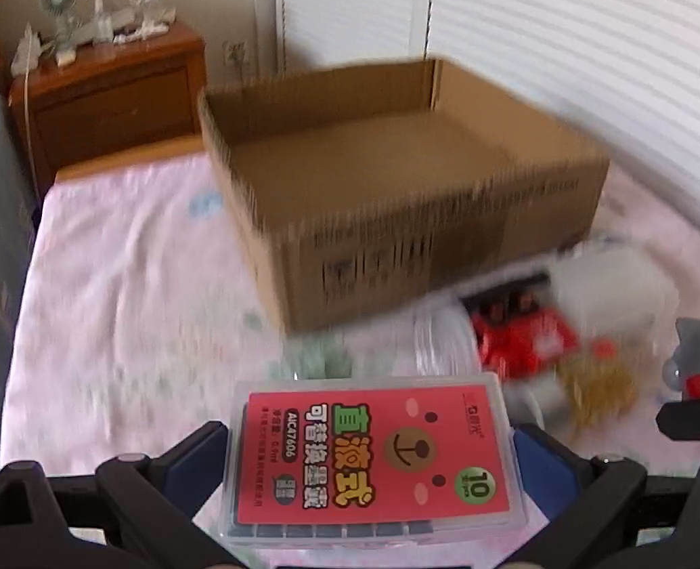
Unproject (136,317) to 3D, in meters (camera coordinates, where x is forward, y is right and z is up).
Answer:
(0.314, -0.142, -0.021)

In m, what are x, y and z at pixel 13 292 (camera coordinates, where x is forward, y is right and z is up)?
(0.682, -0.542, -0.007)

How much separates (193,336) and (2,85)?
1.145 meters

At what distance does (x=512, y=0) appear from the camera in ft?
2.110

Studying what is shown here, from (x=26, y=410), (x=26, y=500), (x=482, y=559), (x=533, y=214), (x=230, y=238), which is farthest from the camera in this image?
(x=230, y=238)

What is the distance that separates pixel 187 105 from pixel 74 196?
2.650 ft

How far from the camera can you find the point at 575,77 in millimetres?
606

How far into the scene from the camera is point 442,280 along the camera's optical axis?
322mm

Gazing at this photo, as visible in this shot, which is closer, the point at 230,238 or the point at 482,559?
the point at 482,559

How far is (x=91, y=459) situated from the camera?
0.236 meters

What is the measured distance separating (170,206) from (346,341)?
8.30 inches

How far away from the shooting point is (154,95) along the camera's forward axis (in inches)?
42.28

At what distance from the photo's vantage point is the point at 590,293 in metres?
0.273

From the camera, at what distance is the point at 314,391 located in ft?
0.501

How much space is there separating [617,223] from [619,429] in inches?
8.34

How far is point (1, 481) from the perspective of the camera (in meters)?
0.074

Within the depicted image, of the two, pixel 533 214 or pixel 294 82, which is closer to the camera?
pixel 533 214

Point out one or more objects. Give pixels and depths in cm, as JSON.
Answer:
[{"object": "wooden nightstand", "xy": [107, 91], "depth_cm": 100.0}, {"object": "red bear label", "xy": [373, 453], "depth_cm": 13.8}]
